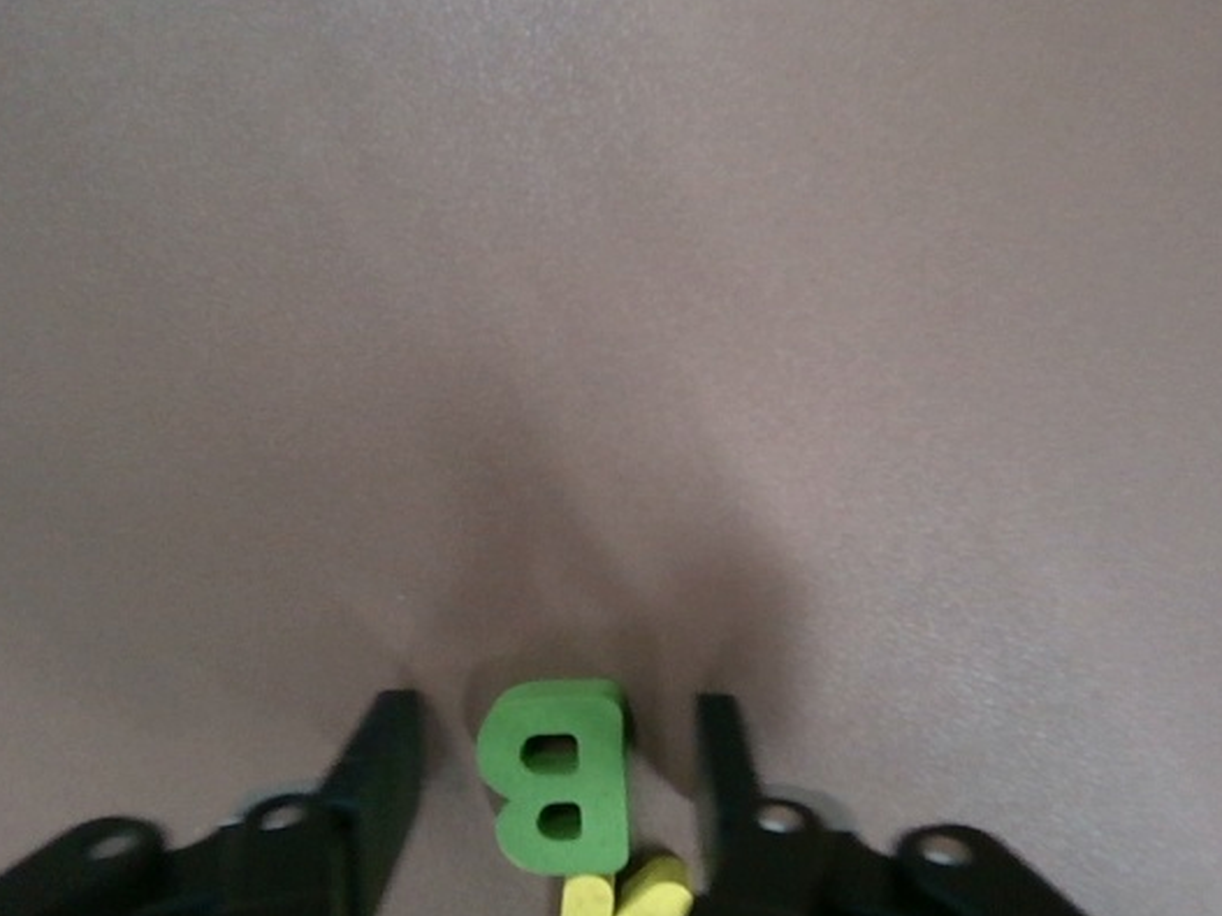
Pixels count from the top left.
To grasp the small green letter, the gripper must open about 2 centimetres.
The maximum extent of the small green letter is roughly 3 centimetres.
